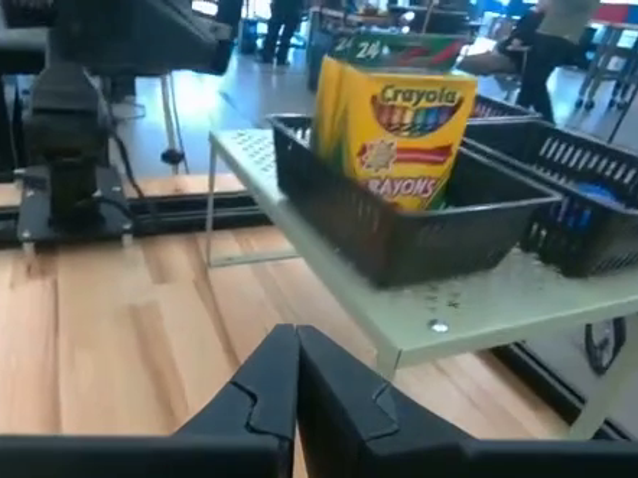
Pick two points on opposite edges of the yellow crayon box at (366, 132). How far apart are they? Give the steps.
Real size ~ 8.7 cm
Opposite edges: (314, 125), (458, 146)
Size in the image = sqrt((458 - 314)**2 + (146 - 125)**2) = 146 px
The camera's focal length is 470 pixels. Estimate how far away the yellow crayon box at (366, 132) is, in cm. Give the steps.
Distance from the camera = focal length * real size / size in the image = 470 * 8.7 / 146 = 28.0 cm
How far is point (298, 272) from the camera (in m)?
0.54
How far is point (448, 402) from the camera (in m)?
0.39
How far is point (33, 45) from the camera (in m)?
0.84
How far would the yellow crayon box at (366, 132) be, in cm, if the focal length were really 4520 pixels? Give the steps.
Distance from the camera = focal length * real size / size in the image = 4520 * 8.7 / 146 = 269.3 cm
